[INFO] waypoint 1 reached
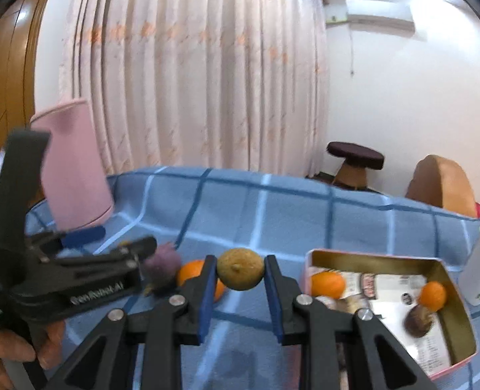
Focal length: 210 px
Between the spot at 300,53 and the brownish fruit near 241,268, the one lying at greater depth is the spot at 300,53.
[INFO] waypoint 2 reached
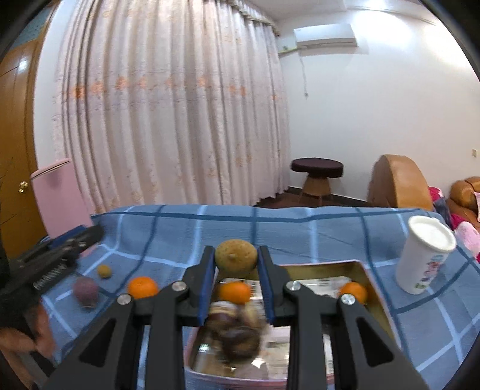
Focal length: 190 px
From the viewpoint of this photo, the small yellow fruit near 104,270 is 25.8cm away.
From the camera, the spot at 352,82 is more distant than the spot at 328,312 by 146.1cm.
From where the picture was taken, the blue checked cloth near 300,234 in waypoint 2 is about 30.0cm away.
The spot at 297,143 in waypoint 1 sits 199.9cm from the camera.
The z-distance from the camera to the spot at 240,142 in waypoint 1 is 135.7cm.
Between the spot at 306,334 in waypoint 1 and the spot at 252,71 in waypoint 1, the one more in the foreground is the spot at 306,334 in waypoint 1.
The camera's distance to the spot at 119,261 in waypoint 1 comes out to 11.0cm.
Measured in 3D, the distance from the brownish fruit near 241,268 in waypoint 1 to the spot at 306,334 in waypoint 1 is 5.3cm.
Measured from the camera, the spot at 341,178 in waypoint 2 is 214.9cm away.
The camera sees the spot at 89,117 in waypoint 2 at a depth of 68.9cm.
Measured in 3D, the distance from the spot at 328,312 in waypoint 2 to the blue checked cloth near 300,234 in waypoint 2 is 24.7cm.
